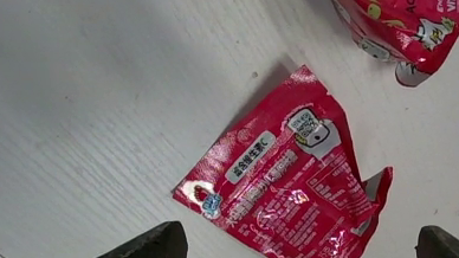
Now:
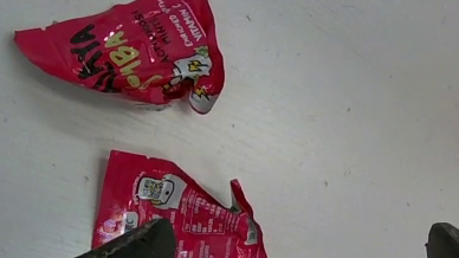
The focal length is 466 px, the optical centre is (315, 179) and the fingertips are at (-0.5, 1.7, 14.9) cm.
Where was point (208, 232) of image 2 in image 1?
[328, 200]
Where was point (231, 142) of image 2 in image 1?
[394, 123]
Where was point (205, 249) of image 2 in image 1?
[313, 212]
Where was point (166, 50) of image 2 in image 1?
[417, 0]
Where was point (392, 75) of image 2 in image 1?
out of view
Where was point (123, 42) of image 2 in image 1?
out of view
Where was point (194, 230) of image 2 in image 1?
[318, 189]
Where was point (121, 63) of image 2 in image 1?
out of view
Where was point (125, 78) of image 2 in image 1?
[367, 3]
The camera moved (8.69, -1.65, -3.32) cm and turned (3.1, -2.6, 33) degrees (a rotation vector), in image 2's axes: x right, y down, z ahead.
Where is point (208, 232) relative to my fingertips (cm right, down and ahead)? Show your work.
Match in image 1: (328, 200)
Lens distortion: small
With the camera's turn undone = (328, 200) rotated by (-3.1, 2.6, -33) degrees = (365, 208)
Disparity in x = 365 - 208 = 157 px
Pixels from centre = 365 - 315 = 50 px
Depth = (focal length * move right - pixels from centre * move ahead) / disparity = (466 * 8.69 - 50 * (-3.32)) / 157 = (4049.54 - (-166)) / 157 = 4215.54 / 157 = 26.9 cm
Right of the camera = (x - centre x) * depth / focal length = (208 - 315) * 26.9 / 466 = -6.2 cm
Down from the camera = (y - centre y) * depth / focal length = (232 - 179) * 26.9 / 466 = 3.1 cm
From the fingertips = (right, down, depth) - fingertips = (-6.2, 3.1, 26.9) - (-0.5, 1.7, 14.9) = (-5.7, 1.4, 12.0) cm
Is that point where the fingertips would close? no
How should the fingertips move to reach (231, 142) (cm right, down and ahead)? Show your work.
Match in image 1: (394, 123)
Lens distortion: small
With the camera's turn undone = (394, 123) rotated by (-3.1, 2.6, -33) degrees = (378, 107)
Disparity in x = 378 - 231 = 147 px
Pixels from centre = 378 - 315 = 63 px
Depth = (focal length * move right - pixels from centre * move ahead) / disparity = (466 * 8.69 - 63 * (-3.32)) / 147 = (4049.54 - (-209.16)) / 147 = 4258.7 / 147 = 29.0 cm
Right of the camera = (x - centre x) * depth / focal length = (231 - 315) * 29.0 / 466 = -5.2 cm
Down from the camera = (y - centre y) * depth / focal length = (142 - 179) * 29.0 / 466 = -2.3 cm
From the fingertips = (right, down, depth) - fingertips = (-5.2, -2.3, 29.0) - (-0.5, 1.7, 14.9) = (-4.7, -4.0, 14.1) cm
Is that point where the fingertips would close? no
